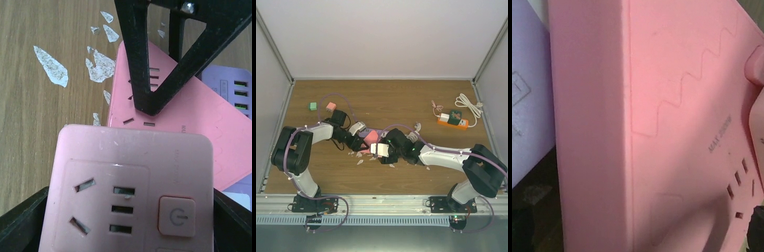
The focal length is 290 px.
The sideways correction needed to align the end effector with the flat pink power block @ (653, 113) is 0.3 centimetres to the right.
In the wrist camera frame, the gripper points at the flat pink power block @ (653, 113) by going up.
